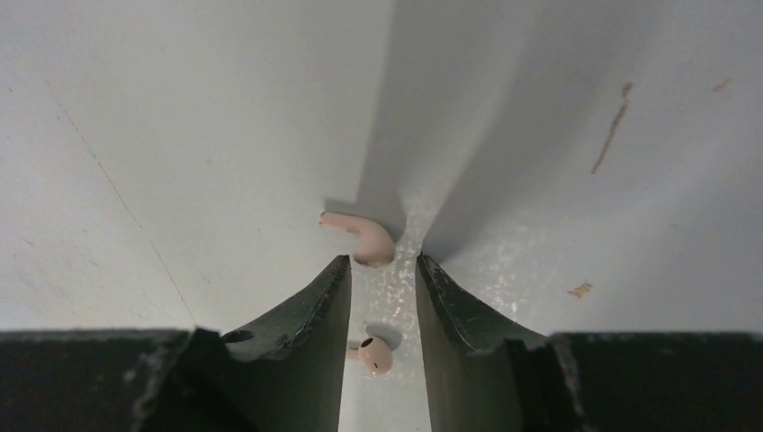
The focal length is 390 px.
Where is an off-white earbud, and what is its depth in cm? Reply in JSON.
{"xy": [372, 353], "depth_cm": 18.9}
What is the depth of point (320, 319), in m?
0.085
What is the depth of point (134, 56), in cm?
13.4
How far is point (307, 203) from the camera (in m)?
0.151
